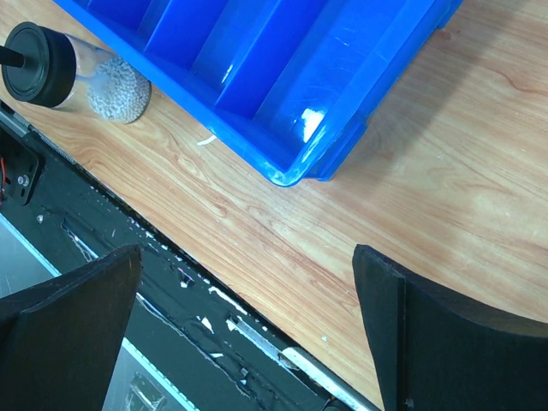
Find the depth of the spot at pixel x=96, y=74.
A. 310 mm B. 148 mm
A
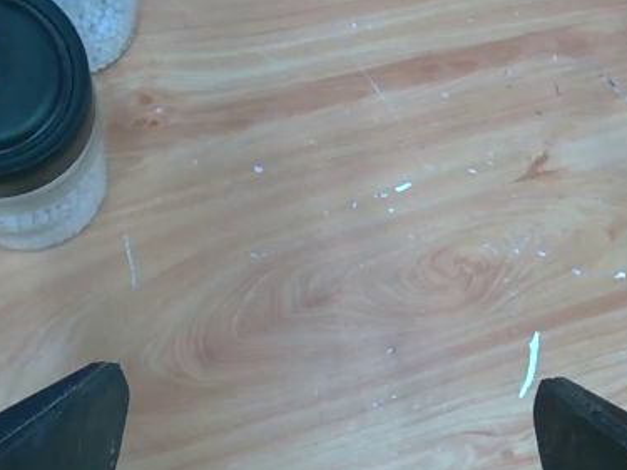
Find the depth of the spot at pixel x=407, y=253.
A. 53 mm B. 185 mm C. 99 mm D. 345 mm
D
